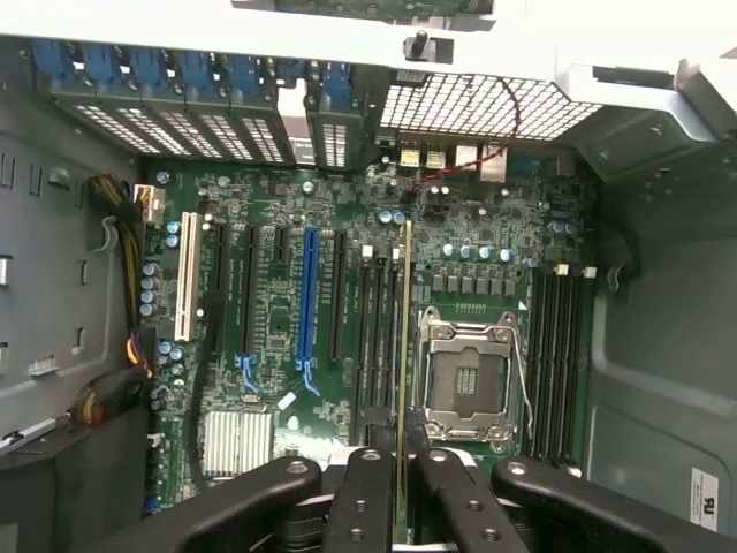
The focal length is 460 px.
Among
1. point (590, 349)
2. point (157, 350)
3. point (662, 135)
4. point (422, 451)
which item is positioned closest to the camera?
point (422, 451)

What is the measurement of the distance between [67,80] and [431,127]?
0.19 m

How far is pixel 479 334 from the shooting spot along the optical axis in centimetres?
32.4

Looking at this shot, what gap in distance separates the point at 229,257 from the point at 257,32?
0.579 ft

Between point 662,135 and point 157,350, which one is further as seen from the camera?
point 157,350

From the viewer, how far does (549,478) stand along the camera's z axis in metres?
0.10

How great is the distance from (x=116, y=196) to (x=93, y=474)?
0.15 meters

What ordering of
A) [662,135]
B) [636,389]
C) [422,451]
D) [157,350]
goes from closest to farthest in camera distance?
[422,451] < [662,135] < [636,389] < [157,350]

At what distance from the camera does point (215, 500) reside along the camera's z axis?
3.41 inches

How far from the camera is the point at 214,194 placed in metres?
0.32

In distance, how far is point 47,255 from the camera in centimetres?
22.4

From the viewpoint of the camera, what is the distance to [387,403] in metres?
0.32

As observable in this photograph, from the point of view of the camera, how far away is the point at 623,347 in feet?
0.99

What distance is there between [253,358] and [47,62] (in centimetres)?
19.9

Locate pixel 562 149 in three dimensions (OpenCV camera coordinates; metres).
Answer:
(0.130, -0.088, 0.300)

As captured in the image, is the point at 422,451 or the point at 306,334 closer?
the point at 422,451

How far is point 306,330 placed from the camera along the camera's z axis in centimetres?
31.5

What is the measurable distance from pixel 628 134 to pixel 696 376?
13.2 cm

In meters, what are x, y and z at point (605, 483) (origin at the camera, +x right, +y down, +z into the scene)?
(0.163, 0.138, 0.307)

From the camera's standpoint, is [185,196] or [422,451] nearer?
[422,451]

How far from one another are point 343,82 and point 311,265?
0.460ft

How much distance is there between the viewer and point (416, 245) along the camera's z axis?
325 millimetres

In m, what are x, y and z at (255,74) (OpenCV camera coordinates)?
(-0.050, -0.093, 0.201)
